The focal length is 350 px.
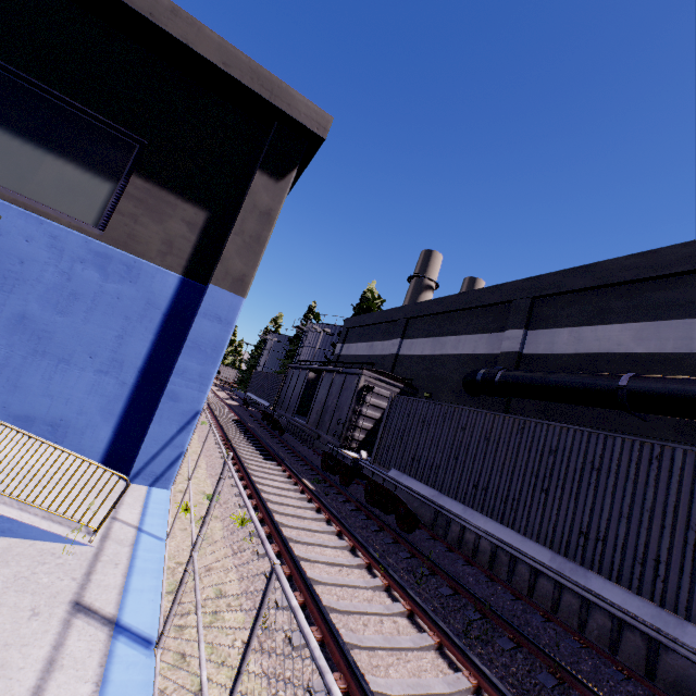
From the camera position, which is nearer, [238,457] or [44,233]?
[44,233]

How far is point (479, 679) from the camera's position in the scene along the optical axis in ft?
15.7

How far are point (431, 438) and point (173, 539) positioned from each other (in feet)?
22.9

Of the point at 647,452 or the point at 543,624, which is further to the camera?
the point at 543,624

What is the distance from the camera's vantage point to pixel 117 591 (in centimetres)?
448

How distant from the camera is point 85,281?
8.10 m

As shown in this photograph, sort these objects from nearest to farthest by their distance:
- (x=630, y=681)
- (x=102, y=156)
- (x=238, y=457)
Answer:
(x=630, y=681) → (x=102, y=156) → (x=238, y=457)

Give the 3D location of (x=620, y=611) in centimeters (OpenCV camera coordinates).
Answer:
(411, 398, 525)

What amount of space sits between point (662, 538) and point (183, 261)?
11.1 metres

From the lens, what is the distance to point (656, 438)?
31.6ft

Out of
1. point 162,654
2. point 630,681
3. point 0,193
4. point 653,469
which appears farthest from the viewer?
point 0,193

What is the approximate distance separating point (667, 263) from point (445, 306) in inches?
391

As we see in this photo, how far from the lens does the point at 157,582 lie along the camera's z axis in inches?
193

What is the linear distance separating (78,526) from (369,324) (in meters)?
23.2

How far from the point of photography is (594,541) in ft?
19.8

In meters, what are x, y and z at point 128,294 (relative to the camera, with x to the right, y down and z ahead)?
(-5.33, -1.31, 8.47)

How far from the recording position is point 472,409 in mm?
9383

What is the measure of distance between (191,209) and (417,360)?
1469 cm

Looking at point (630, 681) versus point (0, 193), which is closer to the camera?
point (630, 681)

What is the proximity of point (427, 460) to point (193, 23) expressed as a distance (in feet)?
41.7

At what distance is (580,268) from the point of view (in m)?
13.2

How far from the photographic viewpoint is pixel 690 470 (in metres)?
5.33

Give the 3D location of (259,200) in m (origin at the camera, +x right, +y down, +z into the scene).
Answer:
(-2.39, -3.98, 9.40)
